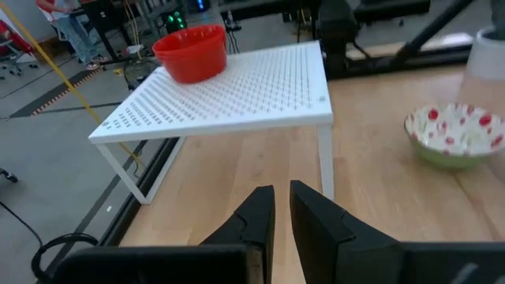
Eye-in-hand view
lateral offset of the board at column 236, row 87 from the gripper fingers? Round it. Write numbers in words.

Left four centimetres

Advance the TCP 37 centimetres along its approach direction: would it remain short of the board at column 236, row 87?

No

